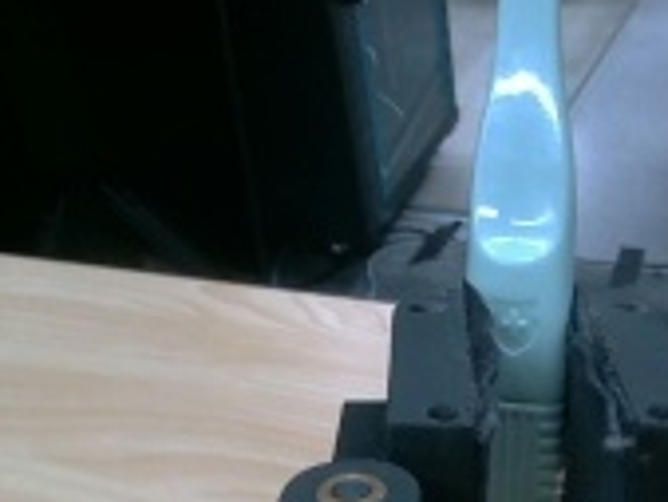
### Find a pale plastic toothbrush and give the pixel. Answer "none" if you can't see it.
(523, 211)

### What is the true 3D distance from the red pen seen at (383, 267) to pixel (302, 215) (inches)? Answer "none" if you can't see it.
none

